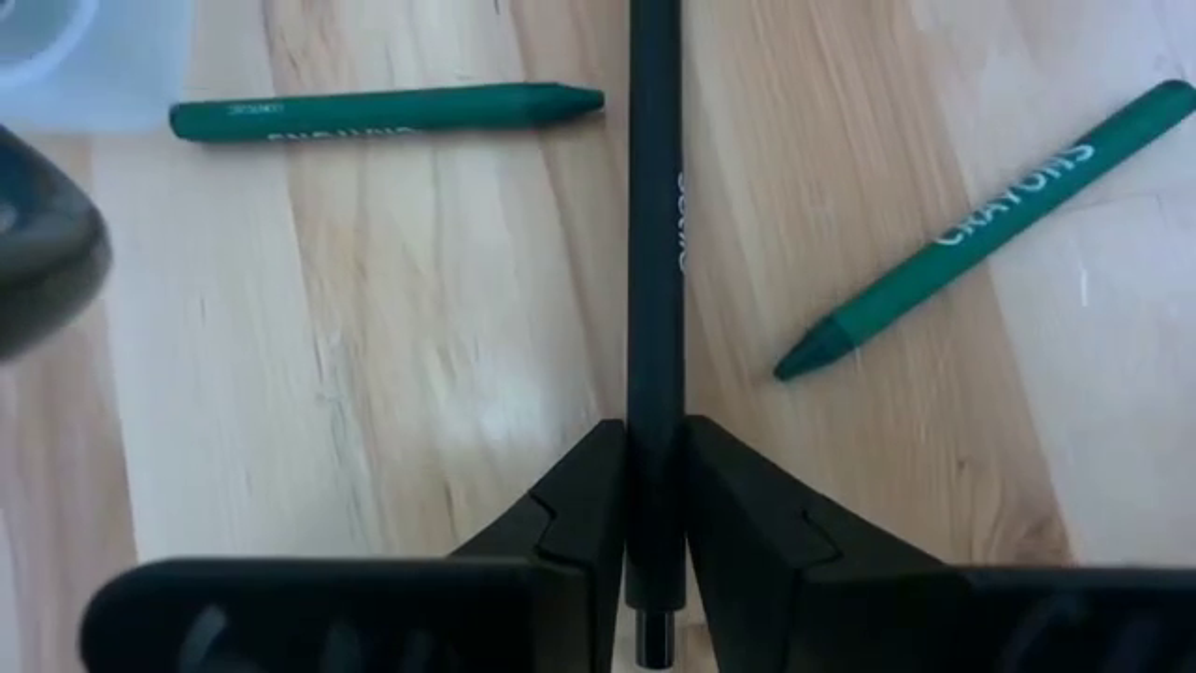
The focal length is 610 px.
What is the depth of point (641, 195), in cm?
10.7
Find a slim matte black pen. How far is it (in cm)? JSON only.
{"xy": [658, 180], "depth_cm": 10.7}
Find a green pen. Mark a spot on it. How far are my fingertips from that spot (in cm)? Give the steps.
Where the fingertips would meet: pixel (658, 448), depth ≈ 11.0 cm
Green pen: pixel (496, 105), depth ≈ 11.8 cm
Forward = object depth - fingertip depth = 11.8 - 11.0 = 0.8 cm
Right of the fingertips ≈ -3.1 cm
Down from the fingertips ≈ -6.5 cm
Distance = sqrt(forward^2 + right^2 + down^2) = sqrt(0.8^2 + (-3.1)^2 + (-6.5)^2) = 7.2 cm
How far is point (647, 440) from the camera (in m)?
0.099
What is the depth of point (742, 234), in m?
0.117
